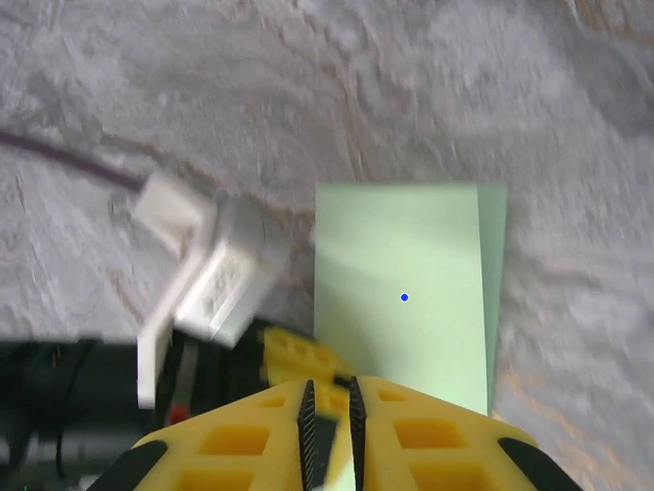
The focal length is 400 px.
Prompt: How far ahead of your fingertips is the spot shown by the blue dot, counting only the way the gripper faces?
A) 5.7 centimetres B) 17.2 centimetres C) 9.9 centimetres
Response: C)

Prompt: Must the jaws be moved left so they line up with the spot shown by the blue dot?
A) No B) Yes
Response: A)

